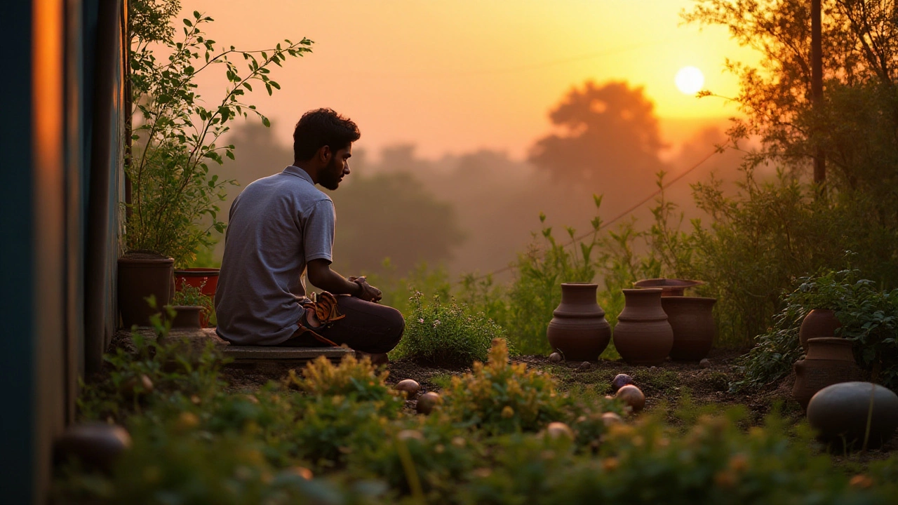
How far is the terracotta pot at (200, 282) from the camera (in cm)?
635.9
